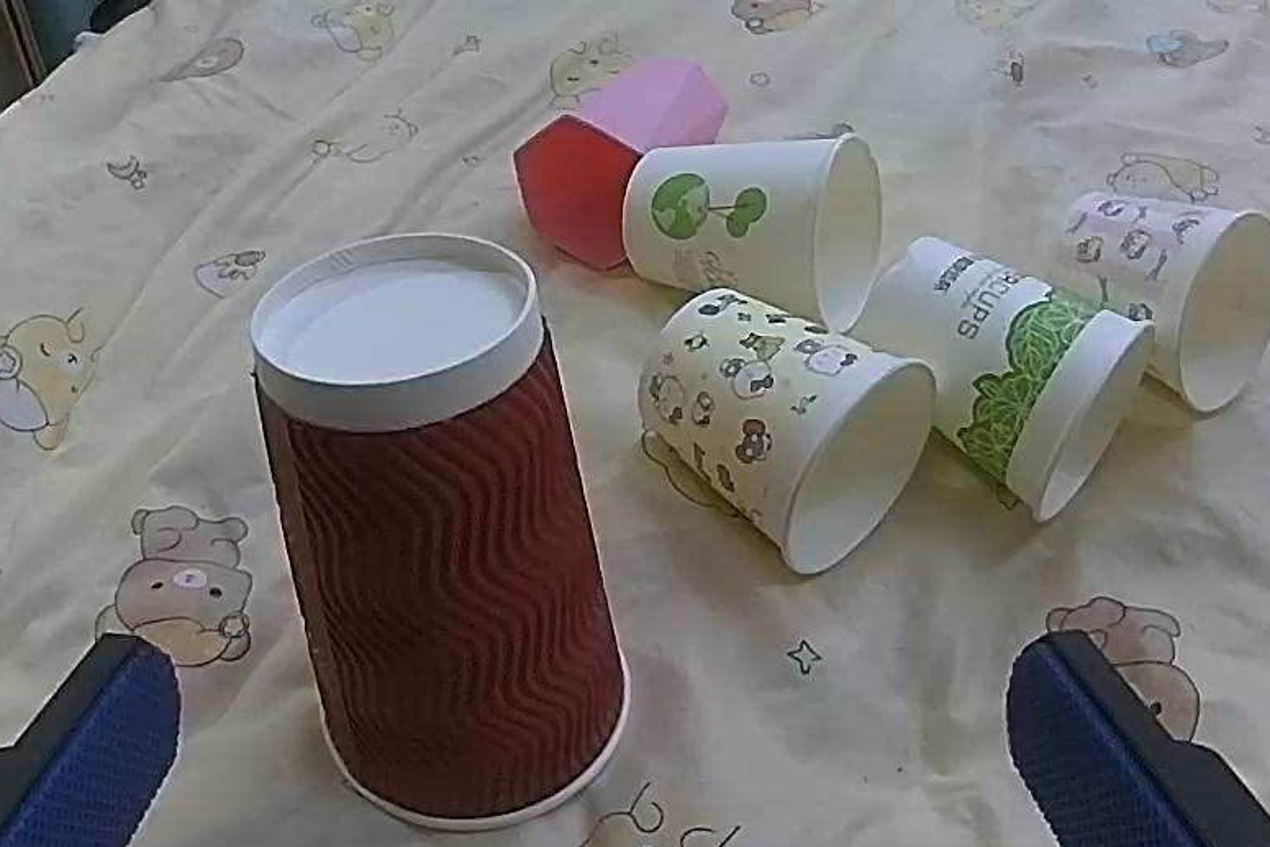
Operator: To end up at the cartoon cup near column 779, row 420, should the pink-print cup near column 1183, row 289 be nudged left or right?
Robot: left
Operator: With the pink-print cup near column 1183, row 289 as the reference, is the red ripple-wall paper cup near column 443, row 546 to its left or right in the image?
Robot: left
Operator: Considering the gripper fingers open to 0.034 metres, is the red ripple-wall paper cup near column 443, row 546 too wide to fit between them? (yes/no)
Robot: yes
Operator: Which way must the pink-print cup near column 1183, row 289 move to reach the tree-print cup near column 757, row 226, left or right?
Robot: left
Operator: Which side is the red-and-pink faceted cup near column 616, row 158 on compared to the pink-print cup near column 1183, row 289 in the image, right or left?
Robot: left
